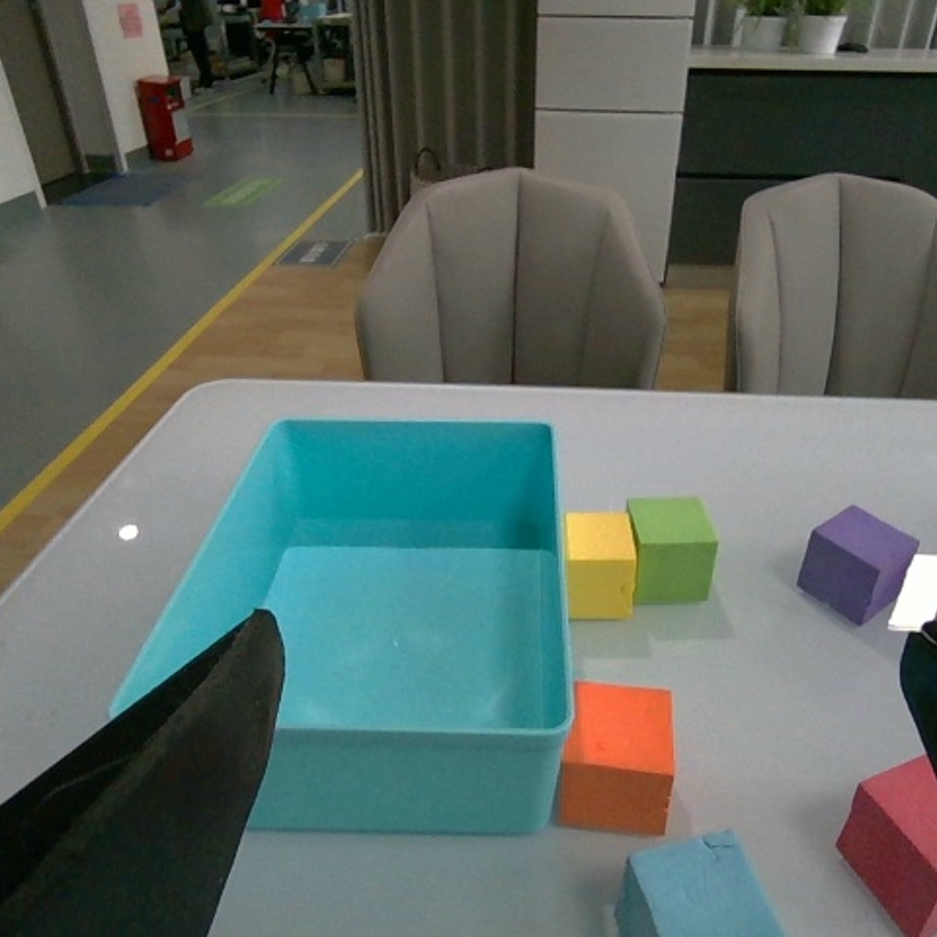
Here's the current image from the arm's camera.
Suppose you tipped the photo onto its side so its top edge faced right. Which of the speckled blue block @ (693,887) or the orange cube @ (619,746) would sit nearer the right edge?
the orange cube

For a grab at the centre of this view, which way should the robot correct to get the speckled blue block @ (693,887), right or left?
right

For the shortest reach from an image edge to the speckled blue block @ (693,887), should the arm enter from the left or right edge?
right

